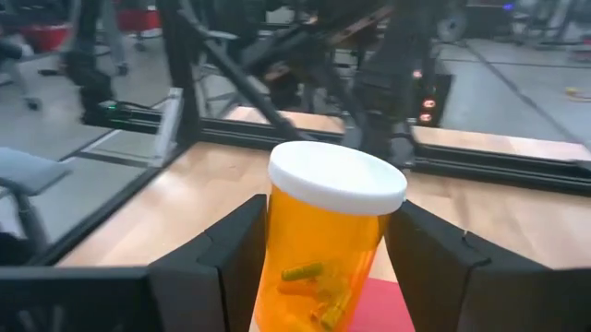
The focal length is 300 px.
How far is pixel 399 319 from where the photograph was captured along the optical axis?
26.0cm

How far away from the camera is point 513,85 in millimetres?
3711

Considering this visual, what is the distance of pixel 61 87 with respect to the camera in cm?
289.6

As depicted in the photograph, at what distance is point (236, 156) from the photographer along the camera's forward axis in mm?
552

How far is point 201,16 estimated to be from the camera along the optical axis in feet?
1.628

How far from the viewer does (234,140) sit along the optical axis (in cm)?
58.1

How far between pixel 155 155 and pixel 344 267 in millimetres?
501

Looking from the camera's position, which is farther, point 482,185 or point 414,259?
point 482,185

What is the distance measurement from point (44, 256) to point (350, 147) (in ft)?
1.509

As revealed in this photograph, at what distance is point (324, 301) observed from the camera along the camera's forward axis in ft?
0.308

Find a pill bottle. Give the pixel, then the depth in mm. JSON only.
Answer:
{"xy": [331, 242], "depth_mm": 87}

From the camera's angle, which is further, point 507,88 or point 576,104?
point 507,88

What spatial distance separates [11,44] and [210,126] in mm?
3421

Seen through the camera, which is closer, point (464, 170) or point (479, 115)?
point (464, 170)

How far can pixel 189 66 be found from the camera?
20.80 inches

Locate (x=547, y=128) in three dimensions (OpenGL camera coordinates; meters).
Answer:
(2.363, 0.343, -2.734)

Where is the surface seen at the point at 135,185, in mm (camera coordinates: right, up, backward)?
(-256, -33, -466)

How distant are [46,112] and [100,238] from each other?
276.4 centimetres
